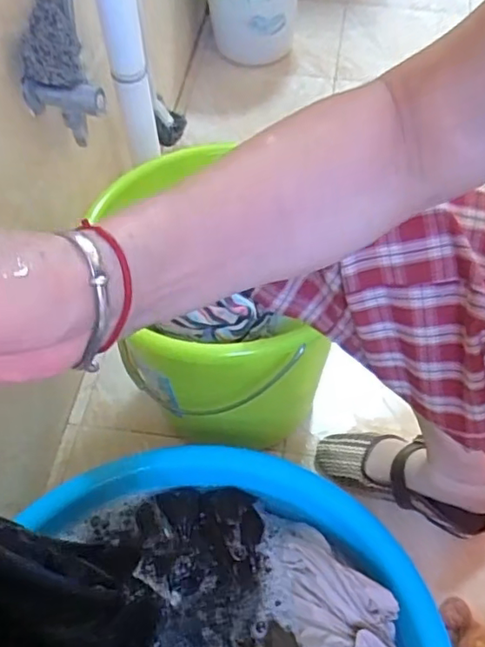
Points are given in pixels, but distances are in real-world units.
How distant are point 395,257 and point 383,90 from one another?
5.53 inches

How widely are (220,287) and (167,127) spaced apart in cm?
88.6

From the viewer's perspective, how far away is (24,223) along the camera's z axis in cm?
68.3

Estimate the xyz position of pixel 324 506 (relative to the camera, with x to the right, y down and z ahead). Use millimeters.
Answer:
(89, 199, 597)

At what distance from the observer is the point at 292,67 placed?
135.2cm

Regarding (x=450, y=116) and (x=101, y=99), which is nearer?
(x=450, y=116)

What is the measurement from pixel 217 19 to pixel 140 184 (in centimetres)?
69.8

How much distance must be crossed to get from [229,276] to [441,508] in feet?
1.790

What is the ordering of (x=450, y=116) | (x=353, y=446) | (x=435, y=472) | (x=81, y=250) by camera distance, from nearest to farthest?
(x=81, y=250)
(x=450, y=116)
(x=435, y=472)
(x=353, y=446)

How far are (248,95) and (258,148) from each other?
1.108 meters

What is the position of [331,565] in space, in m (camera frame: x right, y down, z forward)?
(0.090, 0.243, 0.545)

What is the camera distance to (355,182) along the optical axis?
1.013 feet

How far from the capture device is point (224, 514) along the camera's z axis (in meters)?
0.617

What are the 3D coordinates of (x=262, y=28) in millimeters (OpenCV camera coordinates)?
(45, -591, 1297)

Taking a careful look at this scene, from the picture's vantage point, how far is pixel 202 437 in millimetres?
824

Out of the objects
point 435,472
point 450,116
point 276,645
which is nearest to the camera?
point 450,116

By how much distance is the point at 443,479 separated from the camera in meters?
0.666

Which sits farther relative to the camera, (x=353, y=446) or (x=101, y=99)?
(x=353, y=446)

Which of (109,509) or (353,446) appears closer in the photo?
(109,509)

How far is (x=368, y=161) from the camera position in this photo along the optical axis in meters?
0.310

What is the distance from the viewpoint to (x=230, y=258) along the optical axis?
279mm

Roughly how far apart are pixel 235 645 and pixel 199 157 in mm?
555

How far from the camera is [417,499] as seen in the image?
70.7 centimetres
